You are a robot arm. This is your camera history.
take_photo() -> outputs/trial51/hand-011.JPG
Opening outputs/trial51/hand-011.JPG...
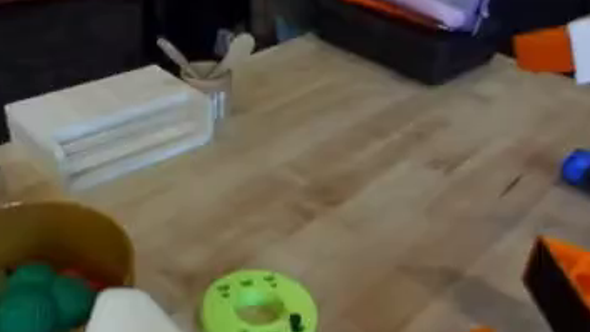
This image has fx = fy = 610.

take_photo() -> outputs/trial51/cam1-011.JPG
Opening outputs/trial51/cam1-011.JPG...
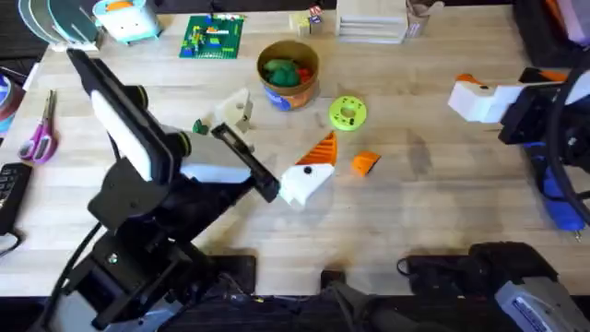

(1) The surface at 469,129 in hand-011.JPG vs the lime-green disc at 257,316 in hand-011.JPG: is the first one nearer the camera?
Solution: no
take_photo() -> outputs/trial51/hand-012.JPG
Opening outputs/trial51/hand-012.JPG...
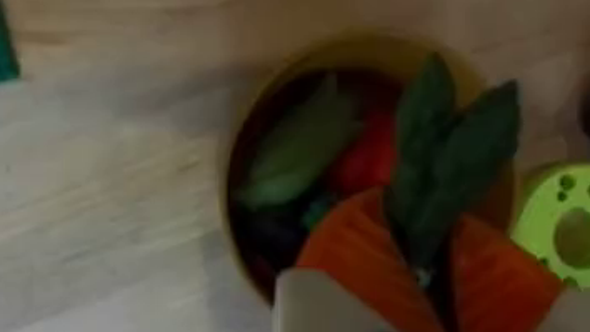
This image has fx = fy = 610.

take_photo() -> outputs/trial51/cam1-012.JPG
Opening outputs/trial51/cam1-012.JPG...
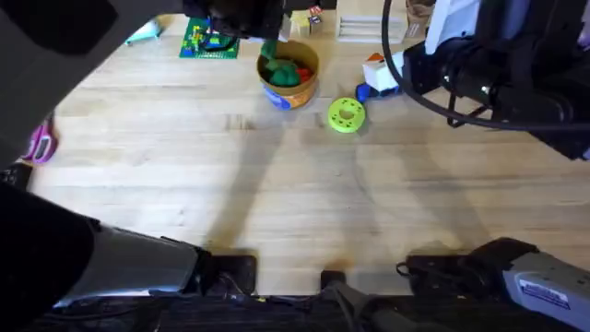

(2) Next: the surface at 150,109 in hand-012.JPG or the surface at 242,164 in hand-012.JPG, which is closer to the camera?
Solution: Looks like the surface at 242,164 in hand-012.JPG.
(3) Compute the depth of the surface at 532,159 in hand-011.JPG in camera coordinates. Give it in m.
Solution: About 0.727 meters.
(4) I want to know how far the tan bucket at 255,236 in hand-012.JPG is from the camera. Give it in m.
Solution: About 0.294 meters from the camera.
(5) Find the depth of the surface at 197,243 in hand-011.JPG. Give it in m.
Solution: It's about 0.538 meters away.
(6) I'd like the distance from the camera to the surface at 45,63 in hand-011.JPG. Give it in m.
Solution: Depth: 2.569 meters.
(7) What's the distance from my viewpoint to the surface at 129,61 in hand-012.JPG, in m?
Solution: Somewhere near 0.366 meters.
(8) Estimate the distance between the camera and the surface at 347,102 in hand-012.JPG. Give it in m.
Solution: Somewhere near 0.329 meters.
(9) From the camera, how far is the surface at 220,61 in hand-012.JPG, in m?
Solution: About 0.376 meters.
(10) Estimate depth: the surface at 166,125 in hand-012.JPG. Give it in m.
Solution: That's 0.366 meters.
